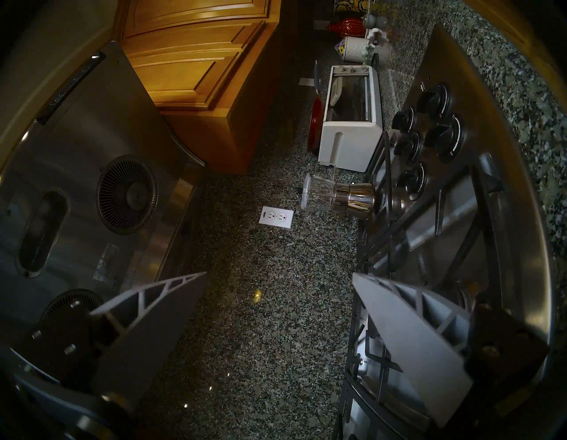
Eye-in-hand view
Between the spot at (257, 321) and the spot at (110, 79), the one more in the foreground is the spot at (110, 79).
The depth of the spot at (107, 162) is 47.0cm.
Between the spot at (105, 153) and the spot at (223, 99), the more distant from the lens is the spot at (223, 99).
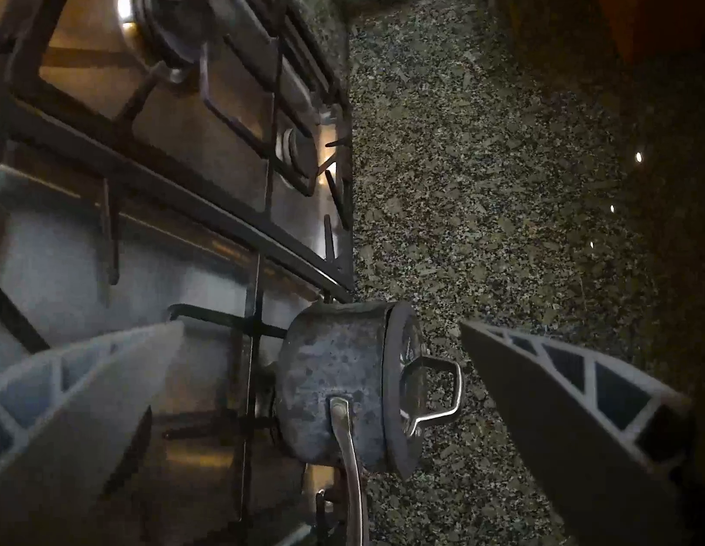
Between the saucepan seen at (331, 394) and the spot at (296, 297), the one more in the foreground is the saucepan seen at (331, 394).
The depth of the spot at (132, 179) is 22.3cm.
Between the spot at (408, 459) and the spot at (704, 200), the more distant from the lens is the spot at (704, 200).
